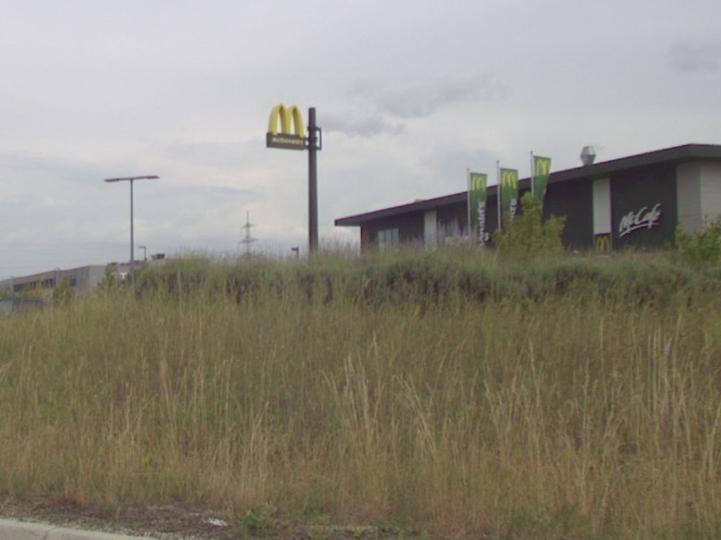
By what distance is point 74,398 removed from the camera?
8638mm

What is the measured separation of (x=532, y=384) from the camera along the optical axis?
735cm

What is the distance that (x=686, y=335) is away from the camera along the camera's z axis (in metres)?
9.80

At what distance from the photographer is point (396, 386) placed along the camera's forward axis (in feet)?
26.8

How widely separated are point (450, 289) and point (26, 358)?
5431 millimetres

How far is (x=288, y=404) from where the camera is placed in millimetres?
7981

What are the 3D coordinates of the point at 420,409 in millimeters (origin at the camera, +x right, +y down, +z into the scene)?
(468, 1116, 7634)

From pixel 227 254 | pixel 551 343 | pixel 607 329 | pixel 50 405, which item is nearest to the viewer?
pixel 50 405

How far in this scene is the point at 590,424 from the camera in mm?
7234

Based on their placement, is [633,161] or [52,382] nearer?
[52,382]

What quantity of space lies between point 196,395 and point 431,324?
301 centimetres

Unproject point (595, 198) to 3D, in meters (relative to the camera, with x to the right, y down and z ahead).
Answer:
(13.58, -4.15, 57.33)

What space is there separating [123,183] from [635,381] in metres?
32.4

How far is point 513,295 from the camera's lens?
10.4 m

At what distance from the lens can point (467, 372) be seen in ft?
26.7

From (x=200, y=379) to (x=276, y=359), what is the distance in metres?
0.88

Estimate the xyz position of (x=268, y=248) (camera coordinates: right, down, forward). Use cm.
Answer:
(-144, -32, 1389)

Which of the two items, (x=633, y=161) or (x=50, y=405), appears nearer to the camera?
(x=50, y=405)

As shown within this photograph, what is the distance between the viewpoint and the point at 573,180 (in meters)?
56.3

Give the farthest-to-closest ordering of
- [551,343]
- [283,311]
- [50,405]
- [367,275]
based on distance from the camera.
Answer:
[367,275]
[283,311]
[551,343]
[50,405]

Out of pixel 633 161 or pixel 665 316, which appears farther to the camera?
pixel 633 161

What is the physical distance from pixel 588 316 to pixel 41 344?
619 centimetres

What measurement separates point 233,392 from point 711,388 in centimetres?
416
